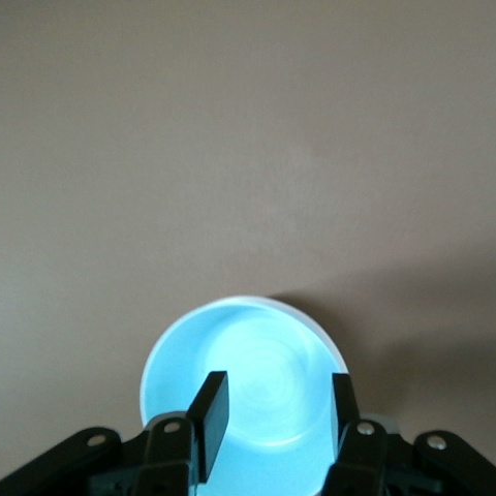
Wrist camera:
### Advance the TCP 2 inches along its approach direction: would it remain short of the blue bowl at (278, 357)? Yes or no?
yes

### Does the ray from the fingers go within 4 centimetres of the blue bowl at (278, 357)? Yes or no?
yes

